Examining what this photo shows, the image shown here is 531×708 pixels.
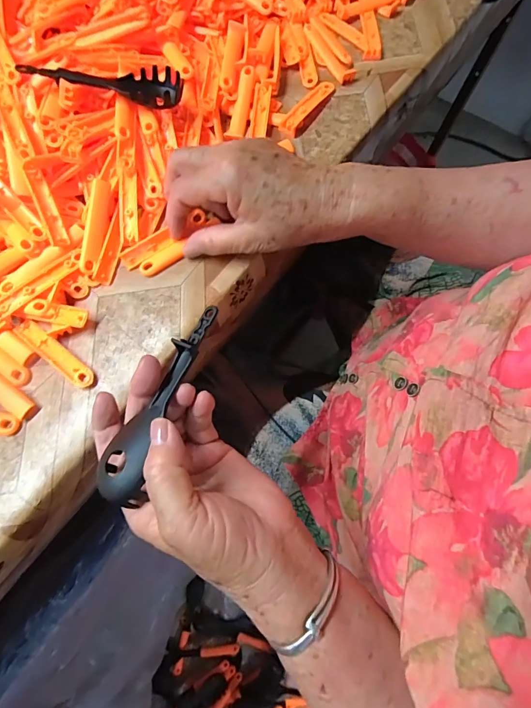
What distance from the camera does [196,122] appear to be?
1.070 feet

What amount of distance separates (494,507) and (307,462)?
20.7cm

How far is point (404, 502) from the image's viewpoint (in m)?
0.241

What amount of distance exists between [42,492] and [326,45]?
19.01 inches

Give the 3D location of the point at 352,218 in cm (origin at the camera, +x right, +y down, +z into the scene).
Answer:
(6.0, -9.5, 26.6)

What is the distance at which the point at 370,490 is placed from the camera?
0.985 ft

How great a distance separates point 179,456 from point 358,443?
21.8cm

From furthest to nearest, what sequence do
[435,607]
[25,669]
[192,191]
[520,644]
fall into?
1. [25,669]
2. [192,191]
3. [435,607]
4. [520,644]

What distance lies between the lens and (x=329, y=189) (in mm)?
260

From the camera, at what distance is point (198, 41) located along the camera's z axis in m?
0.363

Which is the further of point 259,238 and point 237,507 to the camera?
point 259,238

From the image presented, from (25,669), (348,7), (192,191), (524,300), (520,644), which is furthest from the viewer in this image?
(25,669)

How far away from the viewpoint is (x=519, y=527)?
19.3 cm

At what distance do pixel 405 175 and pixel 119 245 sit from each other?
8.83 inches

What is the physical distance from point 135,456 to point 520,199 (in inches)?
12.12

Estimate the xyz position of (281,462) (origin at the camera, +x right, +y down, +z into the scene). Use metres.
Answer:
(0.015, 0.111, 0.407)

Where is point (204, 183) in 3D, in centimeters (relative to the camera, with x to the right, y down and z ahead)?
(-4.3, -11.8, 25.9)

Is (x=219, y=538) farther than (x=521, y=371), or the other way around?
(x=521, y=371)

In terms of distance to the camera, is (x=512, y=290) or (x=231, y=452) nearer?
(x=512, y=290)

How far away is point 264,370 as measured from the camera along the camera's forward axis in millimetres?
479

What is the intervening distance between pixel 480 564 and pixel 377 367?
162mm

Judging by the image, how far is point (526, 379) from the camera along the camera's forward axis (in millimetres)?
225

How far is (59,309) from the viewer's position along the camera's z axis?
283 millimetres
